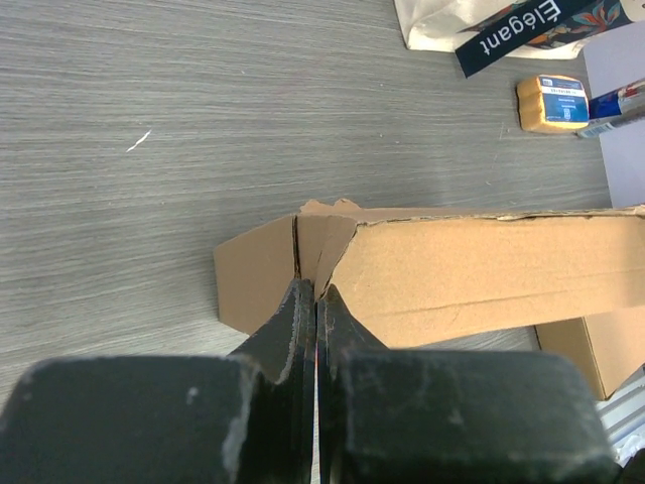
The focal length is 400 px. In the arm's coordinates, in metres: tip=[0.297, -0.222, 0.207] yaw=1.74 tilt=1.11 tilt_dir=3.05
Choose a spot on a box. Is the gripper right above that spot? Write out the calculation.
Box: at (426, 276)
Where the gripper would land: (206, 302)
Gap right in the image ≈ 0.061 m
Gap up in the image ≈ 0.009 m
Image right, in the arm's axes = (cos(yaw), sin(yaw)) = (cos(1.74), sin(1.74)) = (-0.168, 0.986)
Image up, in the arm's axes = (-sin(yaw), cos(yaw)) = (-0.986, -0.168)
Move = gap right * image right + gap up * image up = 0.061 * (-0.168, 0.986) + 0.009 * (-0.986, -0.168) = (-0.019, 0.059) m
Target = tip + move = (0.297, -0.222) + (-0.019, 0.059) = (0.278, -0.163) m
Length of the move = sqrt((-0.019)^2 + 0.059^2) = 0.062 m
Lined up (within 0.02 m)? 0.062 >= 0.02, so no
